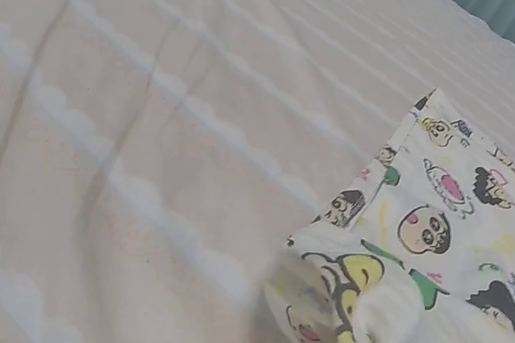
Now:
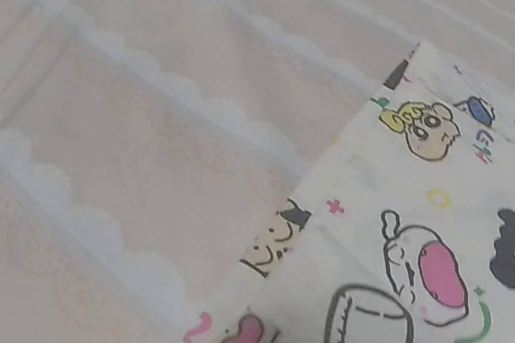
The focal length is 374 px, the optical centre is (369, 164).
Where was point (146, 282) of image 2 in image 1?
[297, 189]
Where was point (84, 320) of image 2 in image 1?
[267, 199]
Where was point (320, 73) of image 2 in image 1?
[365, 109]
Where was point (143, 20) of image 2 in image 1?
[258, 54]
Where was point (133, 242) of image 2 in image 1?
[287, 170]
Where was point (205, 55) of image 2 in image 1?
[301, 85]
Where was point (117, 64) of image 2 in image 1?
[251, 77]
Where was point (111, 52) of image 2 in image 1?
[245, 69]
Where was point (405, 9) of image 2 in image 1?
[406, 81]
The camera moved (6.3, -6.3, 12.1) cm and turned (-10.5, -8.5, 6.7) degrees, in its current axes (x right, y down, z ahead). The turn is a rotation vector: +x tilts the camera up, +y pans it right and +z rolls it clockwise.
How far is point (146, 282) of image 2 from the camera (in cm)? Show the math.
In image 1: (297, 189)
Lens distortion: too large to triangulate
Estimated depth ≈ 11.0 cm
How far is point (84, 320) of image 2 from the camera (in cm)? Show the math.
In image 1: (267, 199)
Lens distortion: too large to triangulate
Estimated depth ≈ 9.4 cm
